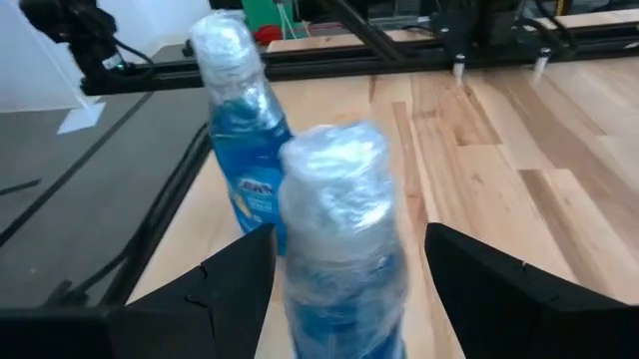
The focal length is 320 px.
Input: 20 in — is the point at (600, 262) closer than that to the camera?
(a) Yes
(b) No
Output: a
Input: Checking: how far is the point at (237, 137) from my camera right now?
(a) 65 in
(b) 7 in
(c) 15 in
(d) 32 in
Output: b
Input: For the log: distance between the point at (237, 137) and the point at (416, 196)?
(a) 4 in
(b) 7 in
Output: b
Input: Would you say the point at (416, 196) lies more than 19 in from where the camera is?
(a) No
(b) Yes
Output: a
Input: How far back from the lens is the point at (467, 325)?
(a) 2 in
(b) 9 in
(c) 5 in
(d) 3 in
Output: d
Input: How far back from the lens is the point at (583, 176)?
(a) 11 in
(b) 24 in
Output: a
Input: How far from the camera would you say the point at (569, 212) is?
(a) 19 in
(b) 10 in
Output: b
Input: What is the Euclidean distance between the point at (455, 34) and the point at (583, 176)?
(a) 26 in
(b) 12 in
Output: b
